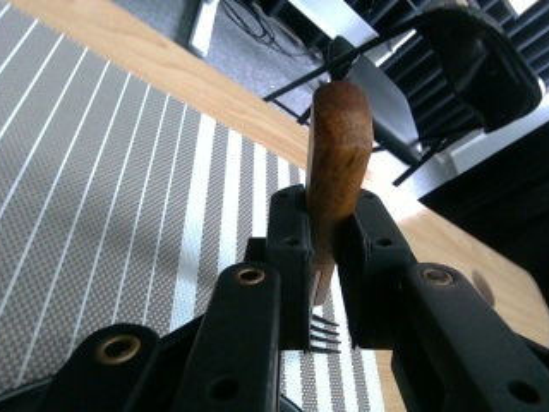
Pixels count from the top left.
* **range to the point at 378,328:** 3.2 inches
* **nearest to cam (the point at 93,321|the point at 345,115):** the point at 345,115
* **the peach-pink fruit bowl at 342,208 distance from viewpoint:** no peach-pink fruit bowl visible
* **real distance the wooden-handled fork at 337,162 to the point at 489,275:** 19.7 inches
